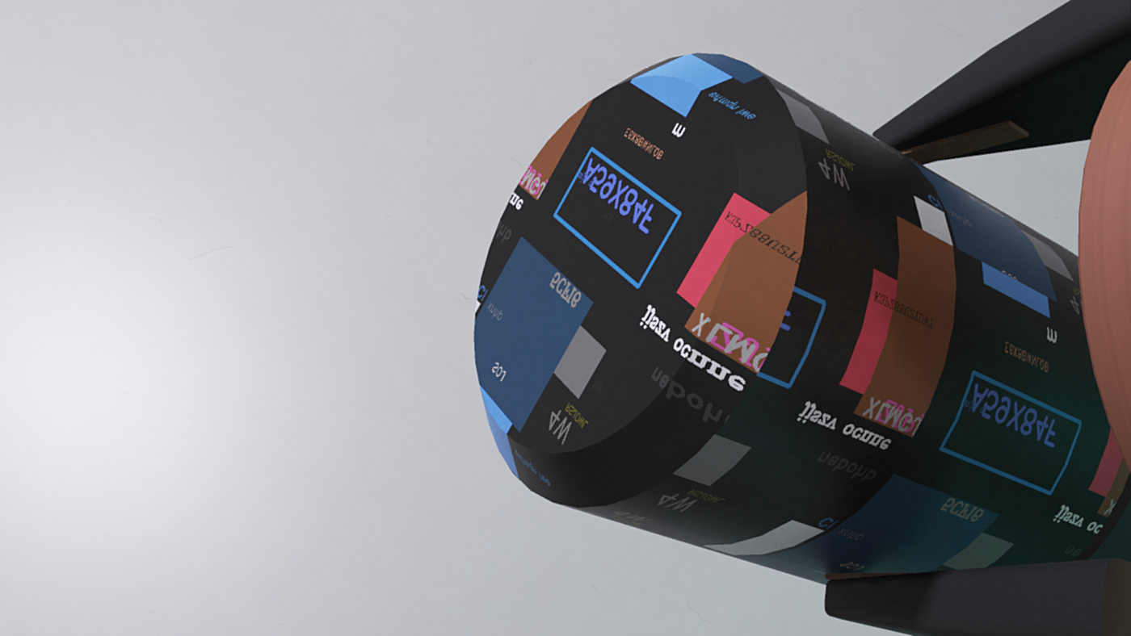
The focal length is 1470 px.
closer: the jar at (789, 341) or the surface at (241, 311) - The jar at (789, 341).
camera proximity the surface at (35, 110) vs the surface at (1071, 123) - The surface at (1071, 123).
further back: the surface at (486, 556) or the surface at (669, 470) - The surface at (486, 556).
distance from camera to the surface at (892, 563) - 217 millimetres.
